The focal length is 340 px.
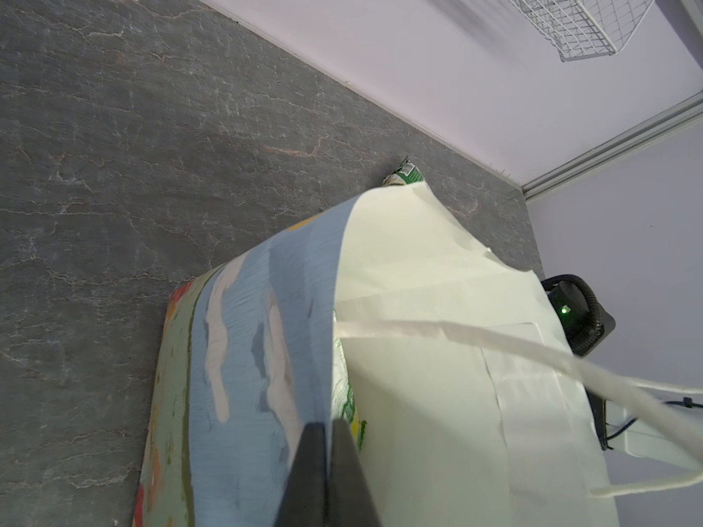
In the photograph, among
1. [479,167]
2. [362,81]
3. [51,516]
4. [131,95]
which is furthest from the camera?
[479,167]

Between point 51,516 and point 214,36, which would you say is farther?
point 214,36

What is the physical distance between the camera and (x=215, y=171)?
388 mm

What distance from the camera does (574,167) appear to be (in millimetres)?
864

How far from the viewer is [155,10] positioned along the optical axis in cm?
40.3

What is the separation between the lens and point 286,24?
522 millimetres

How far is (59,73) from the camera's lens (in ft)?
1.023

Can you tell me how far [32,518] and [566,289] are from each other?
1.833 ft

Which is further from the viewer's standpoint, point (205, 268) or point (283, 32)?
point (283, 32)

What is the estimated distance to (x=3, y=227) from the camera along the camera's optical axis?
253 mm

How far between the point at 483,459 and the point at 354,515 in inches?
8.12

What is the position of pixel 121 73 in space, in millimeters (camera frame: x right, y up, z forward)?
(-258, 199, 352)

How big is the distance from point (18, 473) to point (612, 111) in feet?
3.351

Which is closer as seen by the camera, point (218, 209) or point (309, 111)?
point (218, 209)

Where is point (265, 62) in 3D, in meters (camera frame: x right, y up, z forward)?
(-0.131, 0.284, 0.496)

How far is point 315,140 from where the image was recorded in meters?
0.507

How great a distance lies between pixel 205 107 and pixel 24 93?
175 millimetres

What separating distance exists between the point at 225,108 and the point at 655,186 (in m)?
0.850

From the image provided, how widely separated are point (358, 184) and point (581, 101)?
512mm

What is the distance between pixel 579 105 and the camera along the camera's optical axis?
0.722 meters

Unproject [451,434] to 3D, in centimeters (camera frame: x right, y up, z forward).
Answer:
(6.7, -10.9, 24.7)

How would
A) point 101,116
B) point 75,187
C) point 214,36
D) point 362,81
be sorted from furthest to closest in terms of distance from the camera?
point 362,81 > point 214,36 > point 101,116 > point 75,187

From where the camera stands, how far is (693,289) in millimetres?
694
